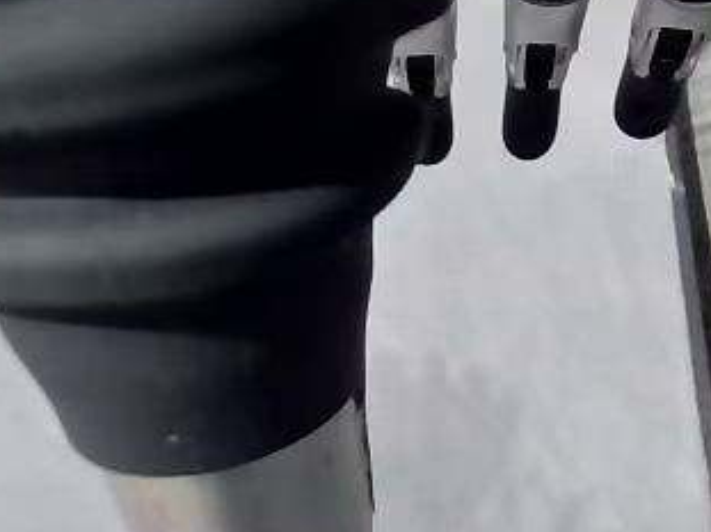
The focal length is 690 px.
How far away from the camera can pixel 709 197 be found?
2.034 ft

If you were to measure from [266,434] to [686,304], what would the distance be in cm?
62.9

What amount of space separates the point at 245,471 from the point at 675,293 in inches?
24.41

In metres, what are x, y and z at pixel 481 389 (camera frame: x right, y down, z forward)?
(0.069, 0.067, 0.367)

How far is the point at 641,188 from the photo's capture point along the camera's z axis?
1.971 feet

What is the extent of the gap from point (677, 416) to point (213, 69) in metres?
0.583

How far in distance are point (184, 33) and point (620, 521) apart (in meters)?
0.471

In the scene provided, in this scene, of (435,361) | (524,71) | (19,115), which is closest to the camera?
(19,115)

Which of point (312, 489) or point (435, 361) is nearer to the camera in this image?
point (312, 489)

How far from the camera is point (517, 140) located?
0.616 ft

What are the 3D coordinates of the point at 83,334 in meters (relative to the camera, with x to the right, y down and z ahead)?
(-0.019, 0.005, 0.050)

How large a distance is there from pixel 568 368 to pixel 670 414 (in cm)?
15.9

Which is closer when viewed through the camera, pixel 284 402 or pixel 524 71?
pixel 284 402

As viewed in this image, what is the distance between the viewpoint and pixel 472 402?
0.358 metres

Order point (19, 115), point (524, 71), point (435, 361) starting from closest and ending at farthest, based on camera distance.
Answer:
1. point (19, 115)
2. point (524, 71)
3. point (435, 361)

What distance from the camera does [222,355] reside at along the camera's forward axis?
0.165 feet

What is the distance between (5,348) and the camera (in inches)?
8.34

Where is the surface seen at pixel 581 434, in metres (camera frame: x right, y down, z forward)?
(0.146, 0.108, 0.426)

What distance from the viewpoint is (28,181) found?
4.8cm

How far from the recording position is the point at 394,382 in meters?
0.323

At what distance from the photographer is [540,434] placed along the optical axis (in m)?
0.394

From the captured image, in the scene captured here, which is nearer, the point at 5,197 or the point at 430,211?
the point at 5,197
